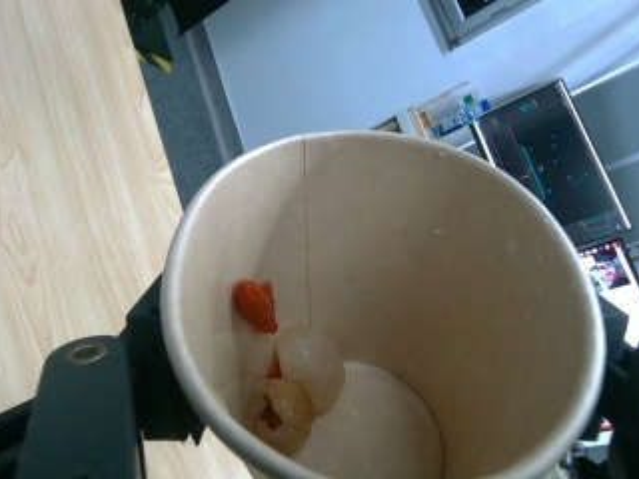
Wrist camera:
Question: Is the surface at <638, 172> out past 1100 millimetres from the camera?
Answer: Yes.

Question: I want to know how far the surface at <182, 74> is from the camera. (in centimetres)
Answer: The surface at <182, 74> sits about 168.5 centimetres away.

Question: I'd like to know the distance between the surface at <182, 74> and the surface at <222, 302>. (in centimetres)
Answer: 179.7 centimetres

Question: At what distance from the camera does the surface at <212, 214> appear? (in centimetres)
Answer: 8.5 centimetres.

